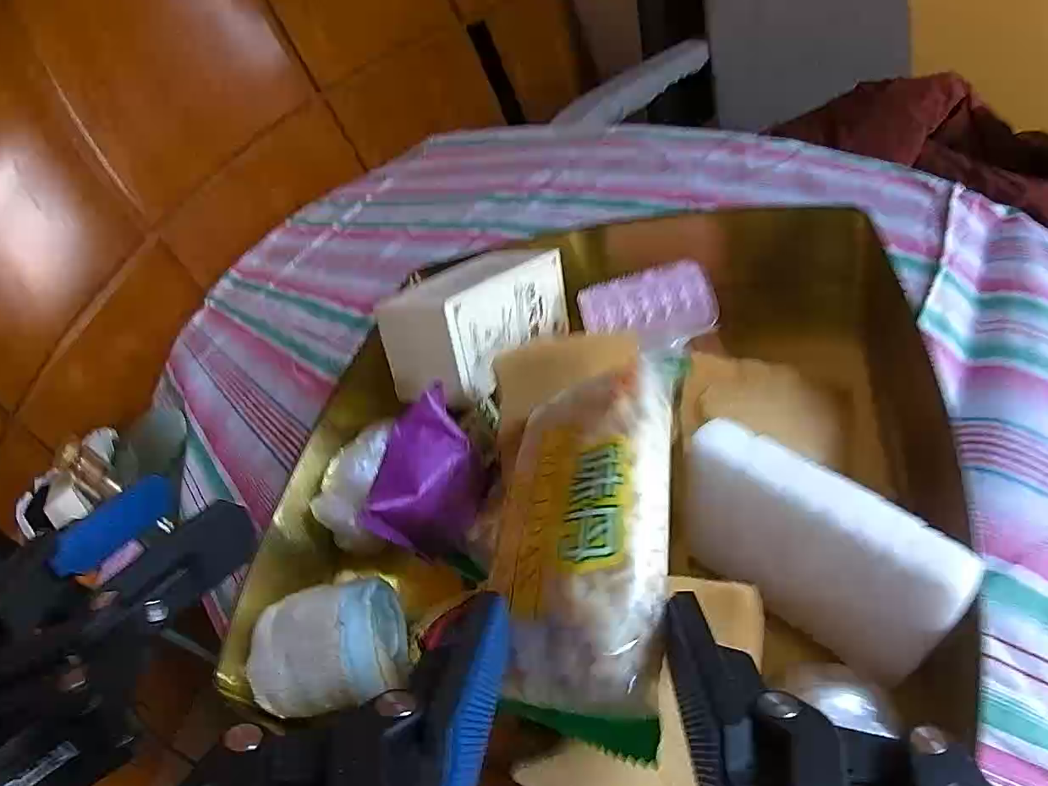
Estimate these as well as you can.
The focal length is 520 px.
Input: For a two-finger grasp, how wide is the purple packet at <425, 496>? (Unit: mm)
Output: 42 millimeters
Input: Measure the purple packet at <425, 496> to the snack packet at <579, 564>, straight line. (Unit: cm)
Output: 8.7 centimeters
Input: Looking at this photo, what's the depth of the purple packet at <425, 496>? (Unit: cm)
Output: 18.3 centimeters
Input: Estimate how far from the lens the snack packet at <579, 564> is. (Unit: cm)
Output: 11.8 centimeters
